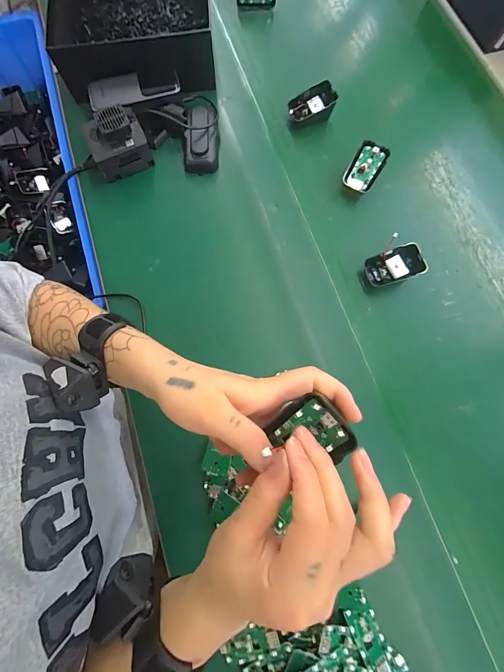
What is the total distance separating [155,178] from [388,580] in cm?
58.9

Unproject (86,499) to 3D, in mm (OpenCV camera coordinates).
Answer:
(-137, 133, 260)

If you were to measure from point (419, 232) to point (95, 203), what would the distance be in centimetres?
47.6

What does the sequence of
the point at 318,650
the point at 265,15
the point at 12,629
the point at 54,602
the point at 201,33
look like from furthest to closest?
the point at 265,15 → the point at 201,33 → the point at 318,650 → the point at 54,602 → the point at 12,629

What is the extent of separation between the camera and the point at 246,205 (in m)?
0.456

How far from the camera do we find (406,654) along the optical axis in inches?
13.77

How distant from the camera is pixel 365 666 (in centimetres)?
33.6

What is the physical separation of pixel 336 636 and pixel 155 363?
13.14 inches

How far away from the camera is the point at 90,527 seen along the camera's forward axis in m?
0.254

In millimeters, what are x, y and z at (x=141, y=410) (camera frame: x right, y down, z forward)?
(-142, 92, 403)

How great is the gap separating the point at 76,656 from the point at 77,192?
1.681ft

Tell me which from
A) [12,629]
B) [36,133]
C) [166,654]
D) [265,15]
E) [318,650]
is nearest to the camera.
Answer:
[12,629]

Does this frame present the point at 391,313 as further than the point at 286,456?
Yes

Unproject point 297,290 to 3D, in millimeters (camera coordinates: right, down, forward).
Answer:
(61, -65, 440)

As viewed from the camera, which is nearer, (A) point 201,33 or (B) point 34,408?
(B) point 34,408

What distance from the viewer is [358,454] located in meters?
0.197

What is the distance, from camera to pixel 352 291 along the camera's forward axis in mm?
443

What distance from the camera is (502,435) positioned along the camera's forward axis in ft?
1.390

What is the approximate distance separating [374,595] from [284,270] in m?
0.387

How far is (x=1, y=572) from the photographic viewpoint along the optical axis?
0.171 meters

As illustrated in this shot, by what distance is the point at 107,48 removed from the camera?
41.7cm

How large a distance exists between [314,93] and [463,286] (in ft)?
1.195

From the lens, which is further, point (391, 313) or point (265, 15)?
point (265, 15)
